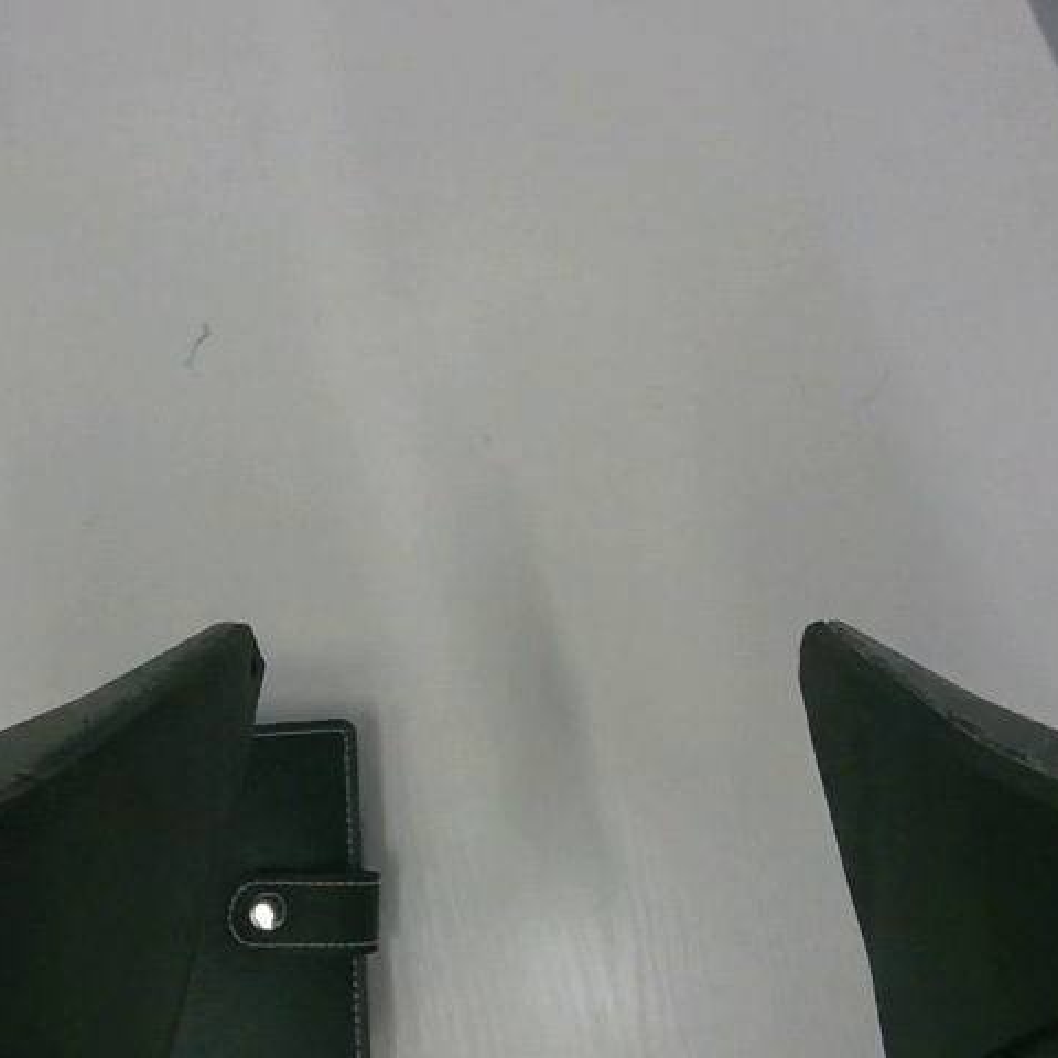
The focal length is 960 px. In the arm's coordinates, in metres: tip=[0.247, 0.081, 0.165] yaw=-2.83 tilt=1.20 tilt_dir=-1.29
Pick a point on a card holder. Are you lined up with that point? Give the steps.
Card holder: pixel (305, 880)
Spot straight below the gripper: (495, 738)
Error right in the image: about -0.054 m
Error up in the image: about -0.041 m
Image right, in the arm's axes = (cos(yaw), sin(yaw)) = (cos(-2.83), sin(-2.83)) = (-0.952, -0.307)
Image up, in the arm's axes = (-sin(yaw), cos(yaw)) = (0.307, -0.952)
Move = error right * image right + error up * image up = -0.054 * (-0.952, -0.307) + (-0.041) * (0.307, -0.952) = (0.039, 0.056) m
Goal = tip + move = (0.247, 0.081) + (0.039, 0.056) = (0.286, 0.137) m
Length of the move = sqrt(0.039^2 + 0.056^2) = 0.068 m
Lined up (within 0.02 m)? 0.068 >= 0.02, so no
